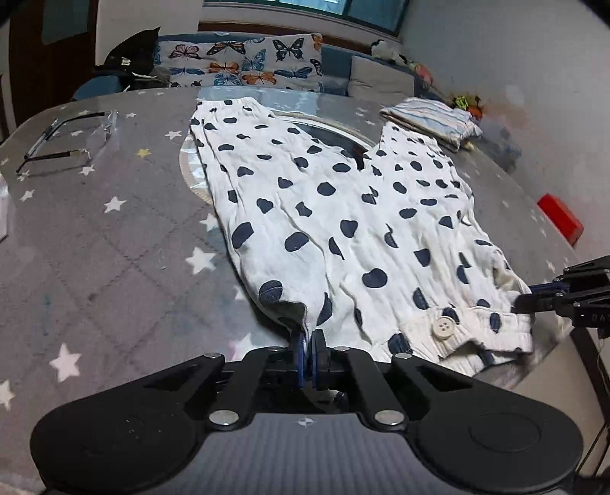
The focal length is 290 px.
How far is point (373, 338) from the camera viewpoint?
0.187m

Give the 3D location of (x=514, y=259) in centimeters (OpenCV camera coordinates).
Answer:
(30.2, -1.2, 33.5)

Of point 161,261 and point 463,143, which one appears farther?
point 463,143

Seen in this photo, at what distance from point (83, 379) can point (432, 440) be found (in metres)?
0.196

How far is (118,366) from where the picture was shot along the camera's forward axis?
0.486 ft

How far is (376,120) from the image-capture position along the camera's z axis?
56.6 centimetres

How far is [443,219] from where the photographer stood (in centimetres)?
27.6

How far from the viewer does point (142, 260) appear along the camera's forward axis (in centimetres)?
20.4

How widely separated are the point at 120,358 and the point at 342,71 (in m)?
2.342

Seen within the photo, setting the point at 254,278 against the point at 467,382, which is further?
the point at 254,278

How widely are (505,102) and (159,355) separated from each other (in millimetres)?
2480

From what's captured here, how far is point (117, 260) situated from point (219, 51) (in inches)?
74.78

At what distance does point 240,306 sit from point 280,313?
0.037 metres

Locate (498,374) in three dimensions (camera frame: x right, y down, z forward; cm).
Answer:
(17.4, 9.6, 20.2)

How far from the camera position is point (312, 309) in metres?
0.174

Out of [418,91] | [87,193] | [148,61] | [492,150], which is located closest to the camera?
[87,193]

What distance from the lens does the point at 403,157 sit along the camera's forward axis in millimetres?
416

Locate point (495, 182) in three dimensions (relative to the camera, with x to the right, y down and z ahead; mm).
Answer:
(442, -200, 537)

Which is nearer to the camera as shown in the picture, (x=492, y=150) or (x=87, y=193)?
(x=87, y=193)

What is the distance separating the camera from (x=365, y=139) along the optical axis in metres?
0.465

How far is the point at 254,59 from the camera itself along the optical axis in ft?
4.966

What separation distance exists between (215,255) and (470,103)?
8.040 feet

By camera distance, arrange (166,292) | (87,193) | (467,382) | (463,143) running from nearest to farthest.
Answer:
(467,382)
(166,292)
(87,193)
(463,143)
